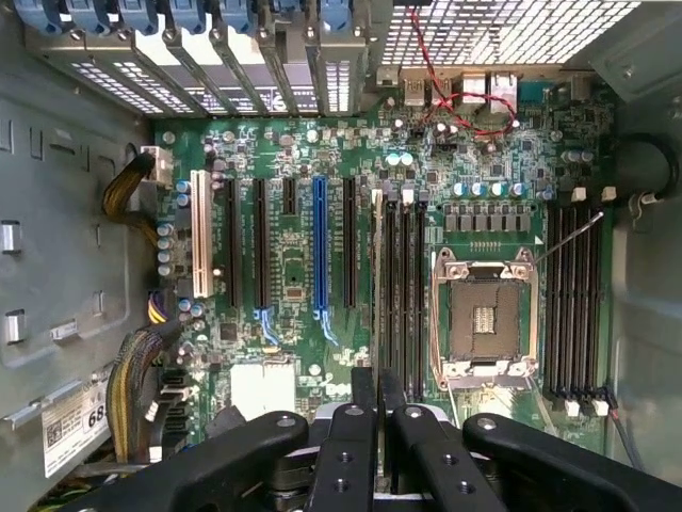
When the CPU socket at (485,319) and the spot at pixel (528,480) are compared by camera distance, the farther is the CPU socket at (485,319).
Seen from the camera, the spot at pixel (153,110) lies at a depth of 26.9 centimeters.
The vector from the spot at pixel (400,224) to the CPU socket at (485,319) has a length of 9.1 centimeters.
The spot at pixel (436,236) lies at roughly 29.3 centimeters from the camera.
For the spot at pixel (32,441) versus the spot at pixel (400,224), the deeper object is the spot at pixel (400,224).
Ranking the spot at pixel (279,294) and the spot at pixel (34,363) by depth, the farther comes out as the spot at pixel (279,294).
